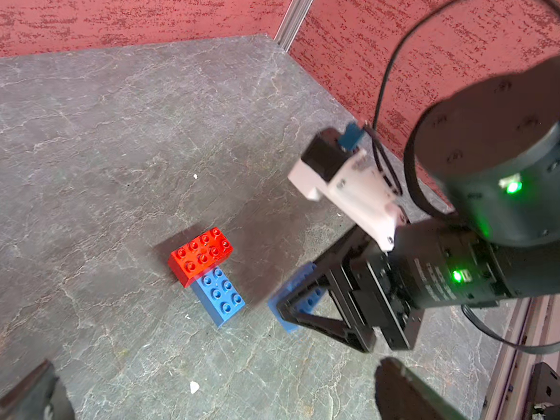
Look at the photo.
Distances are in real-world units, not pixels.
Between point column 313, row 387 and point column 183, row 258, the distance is 18 cm.
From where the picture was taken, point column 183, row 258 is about 31 cm away.
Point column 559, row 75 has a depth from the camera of 16 cm.
